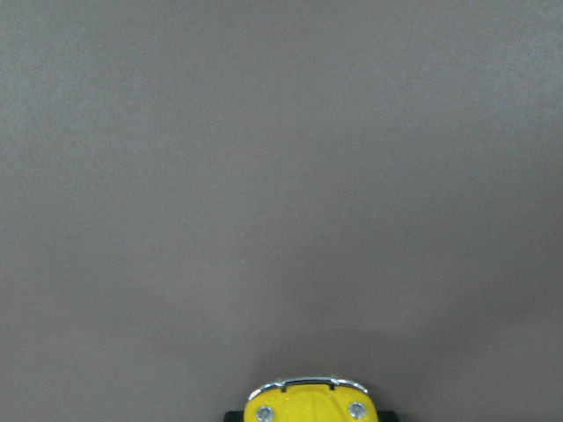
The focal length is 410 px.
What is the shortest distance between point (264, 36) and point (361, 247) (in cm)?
9.8

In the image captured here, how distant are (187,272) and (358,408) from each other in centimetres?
8.2

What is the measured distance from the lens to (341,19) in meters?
0.174

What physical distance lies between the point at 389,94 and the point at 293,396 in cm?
12.5

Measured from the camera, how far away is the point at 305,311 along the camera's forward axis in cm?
16.6

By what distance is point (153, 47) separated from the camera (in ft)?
0.564

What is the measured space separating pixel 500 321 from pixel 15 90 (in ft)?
0.730

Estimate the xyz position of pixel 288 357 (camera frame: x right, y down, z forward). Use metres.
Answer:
(0.003, 0.058, 0.164)

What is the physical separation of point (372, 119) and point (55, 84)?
0.133 m

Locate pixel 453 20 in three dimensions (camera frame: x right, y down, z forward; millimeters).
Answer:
(74, -82, 174)

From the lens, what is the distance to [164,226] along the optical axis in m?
0.167

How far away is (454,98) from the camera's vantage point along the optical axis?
17.2 centimetres

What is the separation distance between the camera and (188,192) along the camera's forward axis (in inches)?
6.62

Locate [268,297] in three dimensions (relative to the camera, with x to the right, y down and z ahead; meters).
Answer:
(-0.005, 0.035, 0.166)

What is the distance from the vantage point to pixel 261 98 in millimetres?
171

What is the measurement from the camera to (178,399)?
0.163 metres

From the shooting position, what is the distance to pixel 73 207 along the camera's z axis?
6.58 inches

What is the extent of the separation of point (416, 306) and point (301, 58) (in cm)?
11.4
